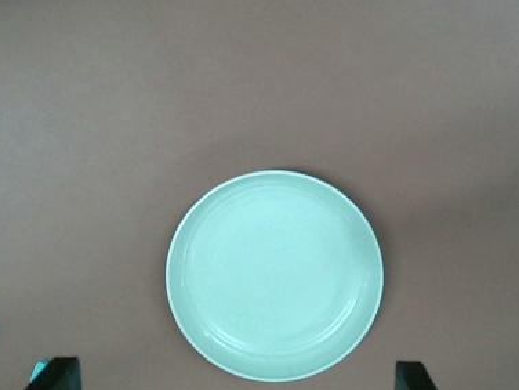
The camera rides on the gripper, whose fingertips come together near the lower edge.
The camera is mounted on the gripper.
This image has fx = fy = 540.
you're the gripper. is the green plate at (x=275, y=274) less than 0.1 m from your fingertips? no
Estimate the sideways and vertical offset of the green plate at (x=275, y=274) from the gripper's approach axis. right: 0.011 m, down: 0.071 m
